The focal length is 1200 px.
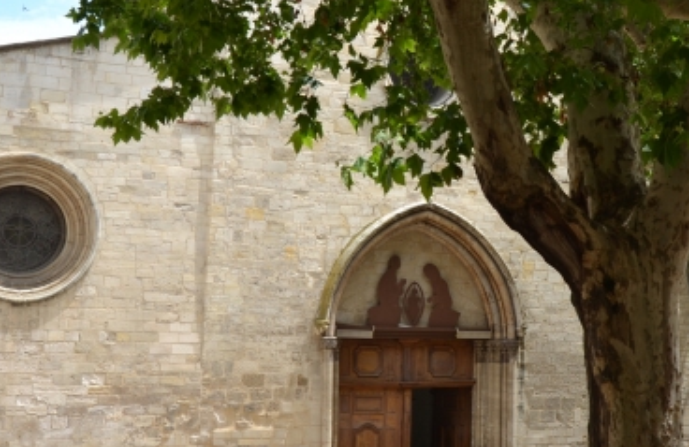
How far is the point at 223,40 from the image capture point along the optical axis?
24.9ft

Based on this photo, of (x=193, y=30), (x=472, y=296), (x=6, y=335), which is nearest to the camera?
(x=193, y=30)

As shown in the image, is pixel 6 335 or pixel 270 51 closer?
pixel 270 51

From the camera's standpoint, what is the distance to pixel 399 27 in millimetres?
8776

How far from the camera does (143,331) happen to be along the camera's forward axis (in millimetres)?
15590

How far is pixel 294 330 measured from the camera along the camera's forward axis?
16283mm

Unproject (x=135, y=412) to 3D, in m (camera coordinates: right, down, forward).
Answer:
(-2.63, 2.40, 15.46)

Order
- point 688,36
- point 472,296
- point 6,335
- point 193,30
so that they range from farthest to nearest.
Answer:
point 472,296
point 6,335
point 688,36
point 193,30

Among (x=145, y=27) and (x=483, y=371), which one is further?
(x=483, y=371)

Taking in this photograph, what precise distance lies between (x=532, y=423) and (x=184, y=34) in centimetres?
1129

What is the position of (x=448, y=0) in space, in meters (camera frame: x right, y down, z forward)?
(0.56, -1.20, 6.45)

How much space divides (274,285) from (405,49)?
7868 millimetres

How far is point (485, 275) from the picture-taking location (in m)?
17.5

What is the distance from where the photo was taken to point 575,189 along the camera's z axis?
22.9 ft

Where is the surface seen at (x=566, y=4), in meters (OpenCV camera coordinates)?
(1.30, -1.29, 6.98)

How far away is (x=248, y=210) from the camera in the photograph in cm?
1621

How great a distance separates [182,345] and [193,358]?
224mm

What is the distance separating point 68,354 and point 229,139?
3465 mm

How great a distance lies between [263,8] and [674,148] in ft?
11.8

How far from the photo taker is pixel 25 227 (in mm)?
15561

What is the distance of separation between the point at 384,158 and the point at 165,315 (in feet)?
25.4

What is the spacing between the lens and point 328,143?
16787 millimetres

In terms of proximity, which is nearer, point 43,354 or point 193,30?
point 193,30
